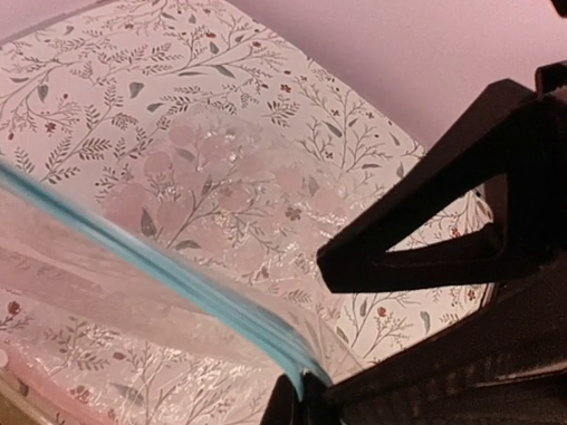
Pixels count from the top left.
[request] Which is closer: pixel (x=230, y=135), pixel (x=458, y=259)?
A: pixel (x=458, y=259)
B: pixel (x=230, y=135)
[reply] A
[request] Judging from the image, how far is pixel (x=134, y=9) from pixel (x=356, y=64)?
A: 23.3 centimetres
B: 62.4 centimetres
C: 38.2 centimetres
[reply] C
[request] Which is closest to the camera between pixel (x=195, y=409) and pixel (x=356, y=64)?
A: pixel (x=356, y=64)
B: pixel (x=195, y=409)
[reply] B
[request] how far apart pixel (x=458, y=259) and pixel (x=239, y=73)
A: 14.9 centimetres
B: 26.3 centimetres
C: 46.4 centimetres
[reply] C
